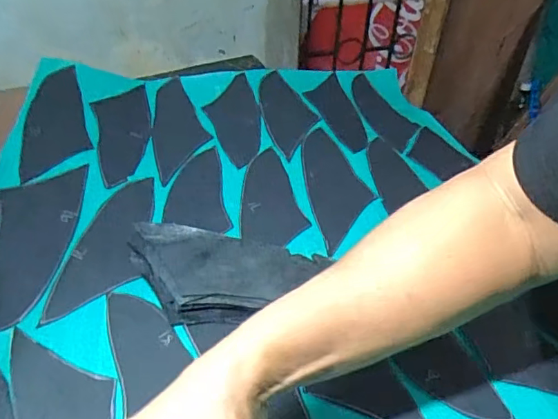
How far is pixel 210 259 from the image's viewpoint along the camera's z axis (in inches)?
17.93

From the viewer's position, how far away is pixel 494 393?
38.8 cm

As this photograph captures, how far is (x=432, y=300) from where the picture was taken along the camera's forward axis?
0.302 meters

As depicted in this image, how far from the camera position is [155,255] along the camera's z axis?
46.7 centimetres

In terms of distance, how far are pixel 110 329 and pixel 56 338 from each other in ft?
0.143

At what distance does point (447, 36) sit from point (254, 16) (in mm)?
500

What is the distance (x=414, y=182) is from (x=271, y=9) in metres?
0.877

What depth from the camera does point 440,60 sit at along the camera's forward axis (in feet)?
3.554

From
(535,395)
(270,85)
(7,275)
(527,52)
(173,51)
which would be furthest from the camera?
(527,52)

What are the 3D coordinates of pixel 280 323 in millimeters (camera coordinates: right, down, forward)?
(1, 64, 286)

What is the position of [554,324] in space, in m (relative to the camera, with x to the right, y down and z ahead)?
(0.240, 0.100, 0.443)

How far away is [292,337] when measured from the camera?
283mm

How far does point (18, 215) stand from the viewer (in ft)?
1.570

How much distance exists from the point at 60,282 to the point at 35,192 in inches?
4.13

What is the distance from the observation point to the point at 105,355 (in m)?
0.416

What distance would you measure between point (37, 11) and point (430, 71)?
2.777 ft

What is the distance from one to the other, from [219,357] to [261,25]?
1.168 metres

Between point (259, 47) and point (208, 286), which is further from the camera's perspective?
point (259, 47)

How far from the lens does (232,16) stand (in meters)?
1.246

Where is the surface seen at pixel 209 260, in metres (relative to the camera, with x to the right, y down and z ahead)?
(-0.063, 0.046, 0.455)

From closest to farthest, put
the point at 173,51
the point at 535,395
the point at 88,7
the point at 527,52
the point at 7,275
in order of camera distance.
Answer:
the point at 535,395, the point at 7,275, the point at 88,7, the point at 173,51, the point at 527,52

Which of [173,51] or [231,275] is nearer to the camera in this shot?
[231,275]

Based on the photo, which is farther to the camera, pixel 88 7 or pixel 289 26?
pixel 289 26
